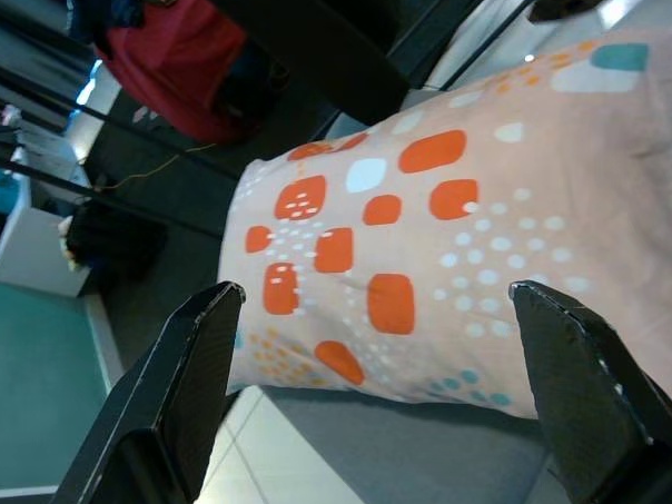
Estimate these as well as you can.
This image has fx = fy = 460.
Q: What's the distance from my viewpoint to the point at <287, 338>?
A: 59.0 cm
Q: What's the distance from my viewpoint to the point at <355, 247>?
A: 52.1 cm
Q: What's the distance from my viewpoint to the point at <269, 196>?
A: 69.0 cm
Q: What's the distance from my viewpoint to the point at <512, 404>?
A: 41.0 cm
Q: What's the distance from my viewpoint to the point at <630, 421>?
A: 6.8 cm
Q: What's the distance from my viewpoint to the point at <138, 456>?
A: 6.9 cm
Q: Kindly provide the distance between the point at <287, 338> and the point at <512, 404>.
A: 28.5 cm
